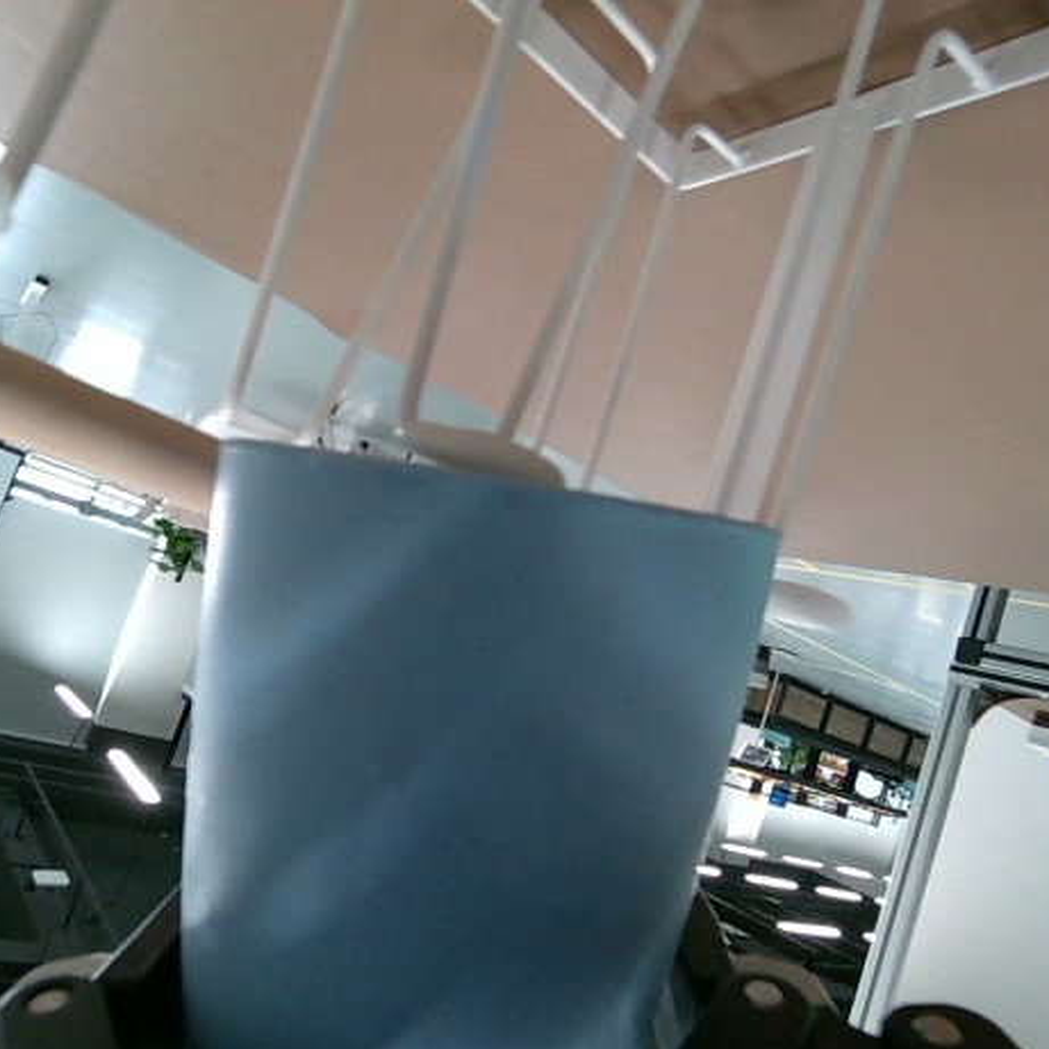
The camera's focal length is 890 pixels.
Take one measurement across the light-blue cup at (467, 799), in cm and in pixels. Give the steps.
True size: about 6.1 cm
Edge pixels: (193, 757), (701, 836)
Size in the image = sqrt((701 - 193)^2 + (836 - 757)^2) = 514 px
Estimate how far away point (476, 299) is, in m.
0.485
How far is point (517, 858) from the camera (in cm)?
9.5
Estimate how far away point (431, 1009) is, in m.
0.098
